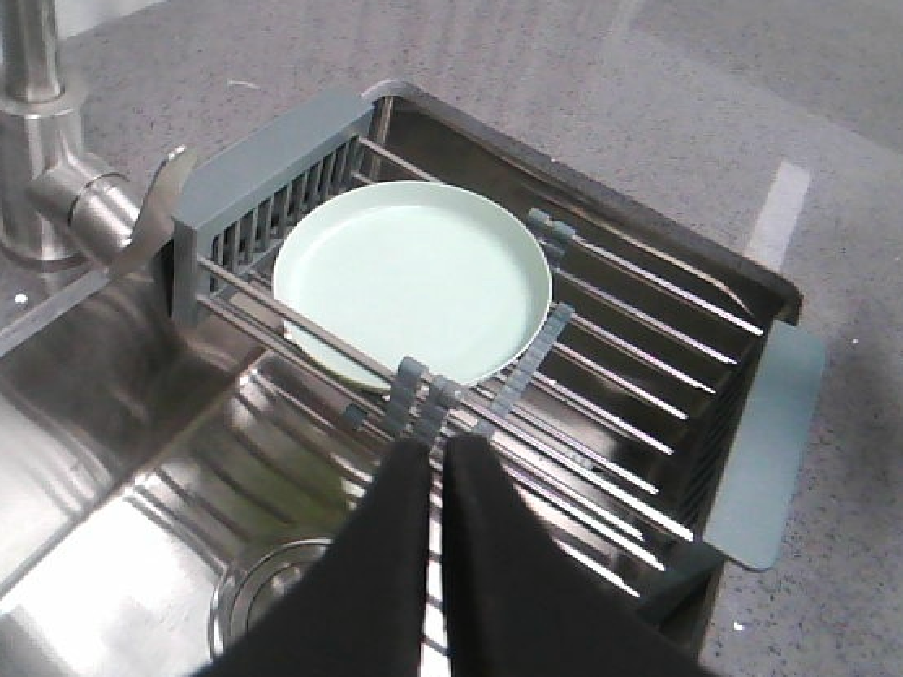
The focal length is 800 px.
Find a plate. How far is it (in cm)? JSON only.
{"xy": [418, 268], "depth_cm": 56.3}
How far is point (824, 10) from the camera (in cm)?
93.2
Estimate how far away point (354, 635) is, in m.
0.07
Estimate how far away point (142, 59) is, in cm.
57.7
